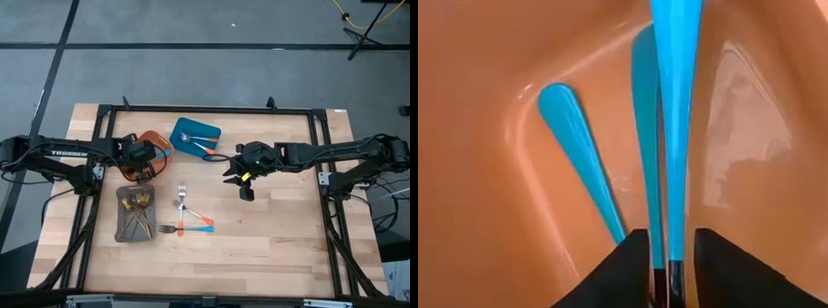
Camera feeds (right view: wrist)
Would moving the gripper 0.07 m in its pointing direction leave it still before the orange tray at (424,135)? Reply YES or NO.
NO
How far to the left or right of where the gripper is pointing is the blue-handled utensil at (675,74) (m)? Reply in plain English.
Around 0.003 m to the right.
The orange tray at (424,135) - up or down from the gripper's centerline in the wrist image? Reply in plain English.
Move the hand up.
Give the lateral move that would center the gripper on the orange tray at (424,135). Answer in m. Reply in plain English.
Something like 0.085 m to the left.
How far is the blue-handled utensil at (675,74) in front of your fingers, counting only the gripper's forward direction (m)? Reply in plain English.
Around 0.030 m to go.
